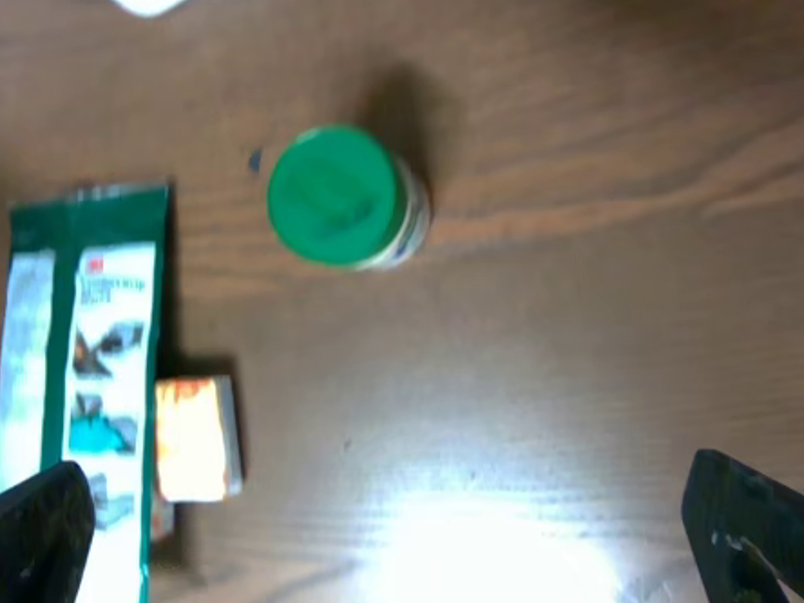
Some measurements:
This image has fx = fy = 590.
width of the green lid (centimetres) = 6.7
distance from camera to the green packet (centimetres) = 38.8
